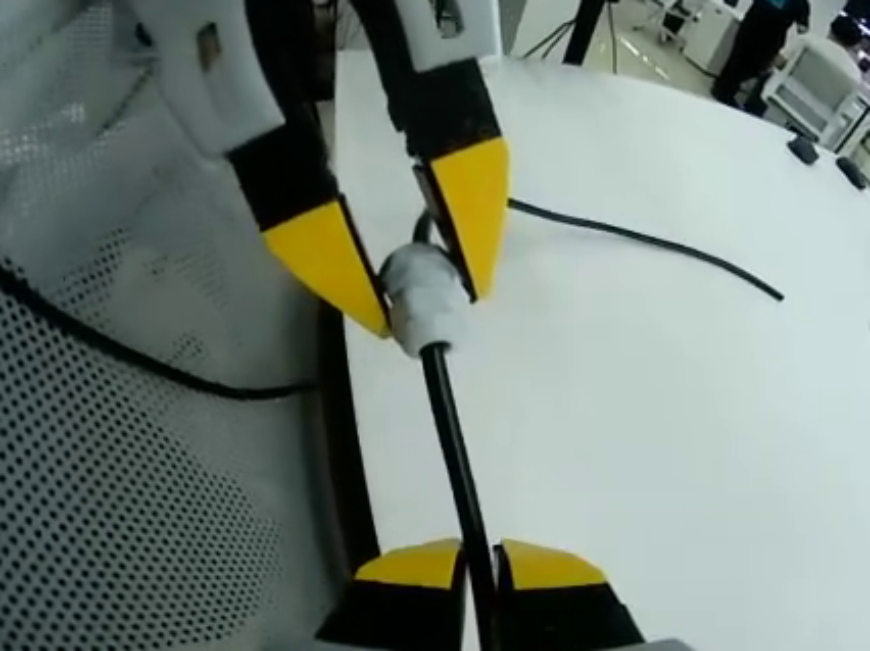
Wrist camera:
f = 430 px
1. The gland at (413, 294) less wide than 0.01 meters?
No
